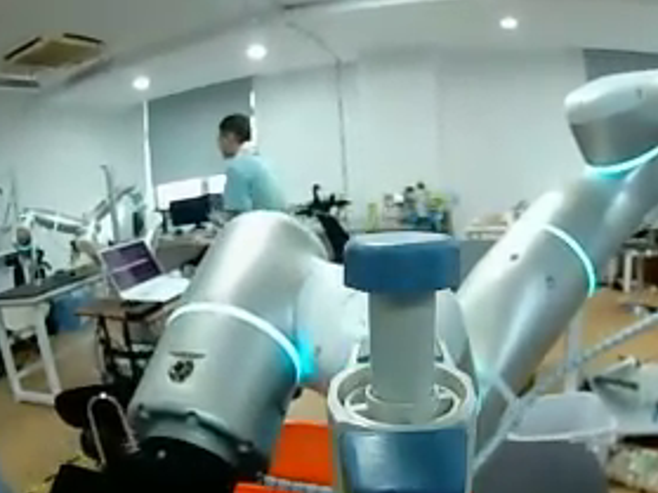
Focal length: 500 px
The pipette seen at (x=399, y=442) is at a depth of 8.2 centimeters.
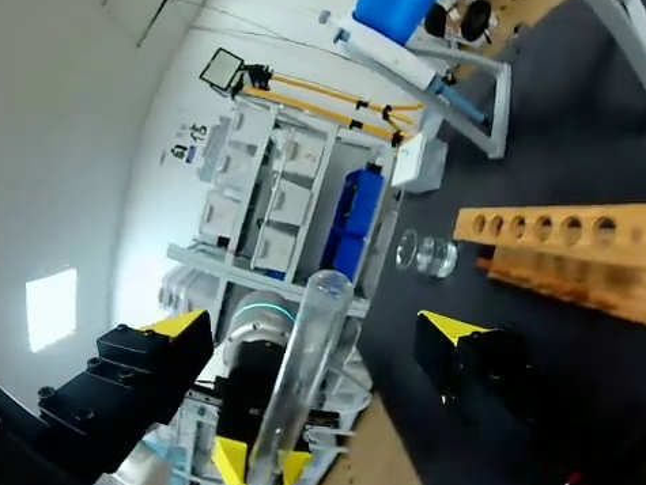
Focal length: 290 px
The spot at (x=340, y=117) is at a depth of 166.6 centimeters.
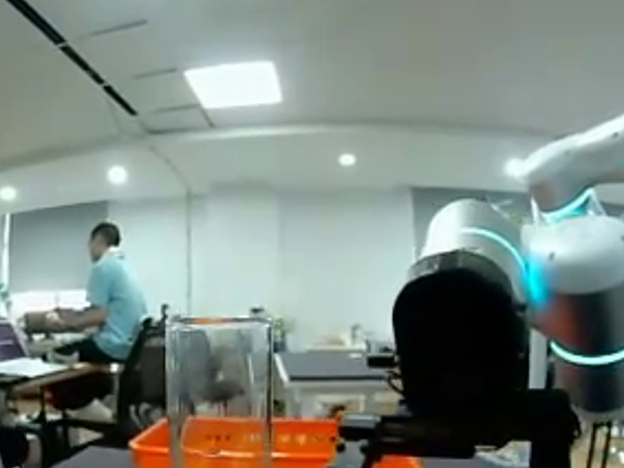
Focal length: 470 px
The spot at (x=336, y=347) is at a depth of 359.5 centimeters.
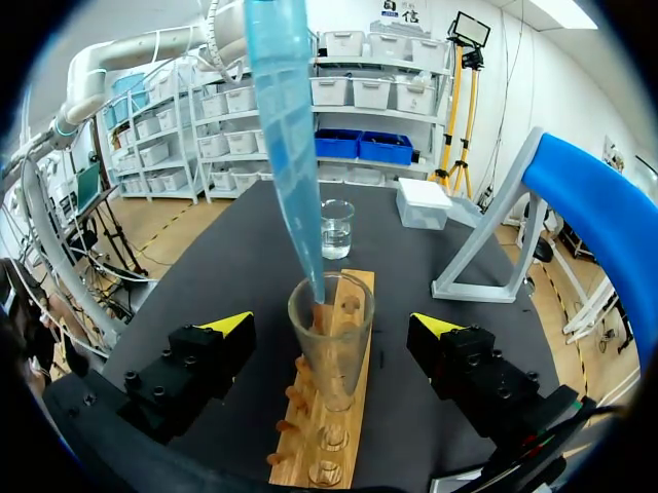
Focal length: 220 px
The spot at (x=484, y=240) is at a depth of 23.0 centimeters.
